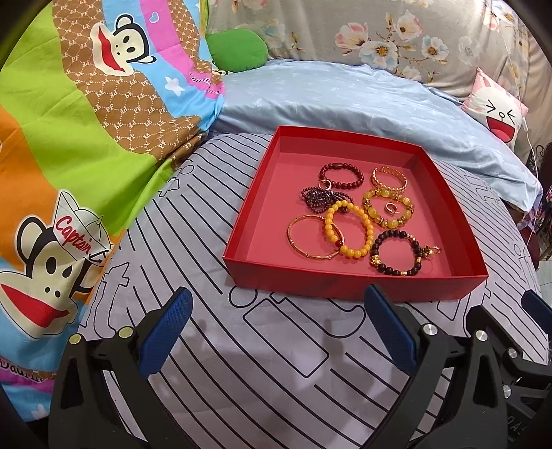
Distance between the shallow red tray at [262, 193] and the gold cuff at [388, 176] please
19.9 cm

distance camera the green pillow at [238, 48]
74.0 cm

Could you estimate how far the shallow red tray at [262, 193] is from the camera?
25.0 cm

Estimate, in the real 3D scene, the distance from the pale blue blanket at [345, 100] to the point at [427, 146].
23.3 cm

Which is closer: the pale blue blanket at [345, 100], the gold cuff at [388, 176]?
The gold cuff

